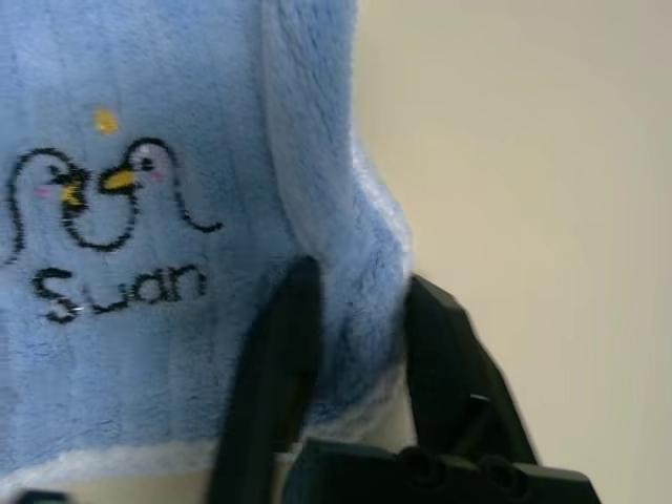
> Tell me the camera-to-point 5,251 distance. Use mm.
The camera is 102 millimetres from point 5,251.
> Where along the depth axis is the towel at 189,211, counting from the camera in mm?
It's about 112 millimetres away.
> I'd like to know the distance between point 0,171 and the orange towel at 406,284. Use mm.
I don't see any orange towel in this image.
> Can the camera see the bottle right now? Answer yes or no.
No.
